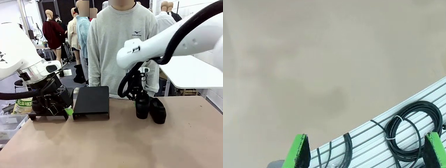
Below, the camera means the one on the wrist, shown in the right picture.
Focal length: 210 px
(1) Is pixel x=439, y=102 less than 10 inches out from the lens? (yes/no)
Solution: No.
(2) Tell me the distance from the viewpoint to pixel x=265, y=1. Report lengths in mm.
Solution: About 321 millimetres from the camera.
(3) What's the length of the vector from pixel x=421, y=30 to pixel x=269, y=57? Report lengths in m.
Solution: Best guess: 0.276 metres.
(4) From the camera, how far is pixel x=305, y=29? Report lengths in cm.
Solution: The camera is 33.9 centimetres from pixel x=305, y=29.
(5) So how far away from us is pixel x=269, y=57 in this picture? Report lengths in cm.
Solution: Looks like 34.3 centimetres.
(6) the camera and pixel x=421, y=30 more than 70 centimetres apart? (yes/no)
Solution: No.
